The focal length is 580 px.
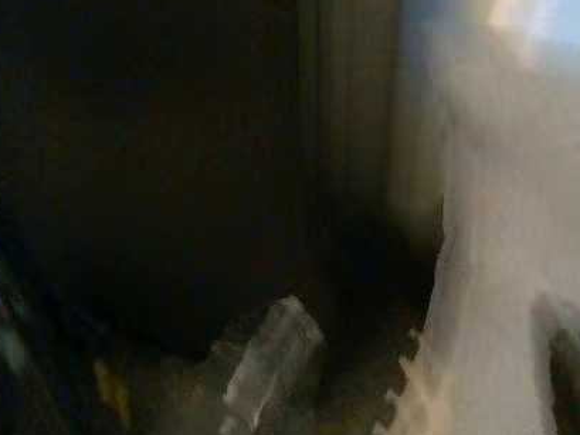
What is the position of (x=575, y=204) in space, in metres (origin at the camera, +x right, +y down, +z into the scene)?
(0.117, -0.005, 0.232)

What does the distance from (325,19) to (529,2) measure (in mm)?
168

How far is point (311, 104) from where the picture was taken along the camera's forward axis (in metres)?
0.455

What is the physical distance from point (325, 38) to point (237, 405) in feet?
1.258

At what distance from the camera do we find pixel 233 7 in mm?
427

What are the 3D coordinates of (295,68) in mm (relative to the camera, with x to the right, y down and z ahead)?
(5, -109, 438)

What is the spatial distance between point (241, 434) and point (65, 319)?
0.856 m

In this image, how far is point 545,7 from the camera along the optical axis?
1.470ft

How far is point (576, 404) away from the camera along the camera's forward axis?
0.080 metres

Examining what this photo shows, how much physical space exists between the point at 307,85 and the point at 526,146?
0.205 m

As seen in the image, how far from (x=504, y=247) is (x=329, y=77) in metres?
0.261

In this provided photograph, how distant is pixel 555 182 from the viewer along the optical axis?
249 millimetres

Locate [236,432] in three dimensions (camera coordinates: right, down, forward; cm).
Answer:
(-0.7, 2.8, 7.6)

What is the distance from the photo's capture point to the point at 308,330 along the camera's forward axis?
4.31 inches

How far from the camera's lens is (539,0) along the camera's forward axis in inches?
17.60

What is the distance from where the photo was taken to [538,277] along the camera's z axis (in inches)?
8.26

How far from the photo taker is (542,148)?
272 mm
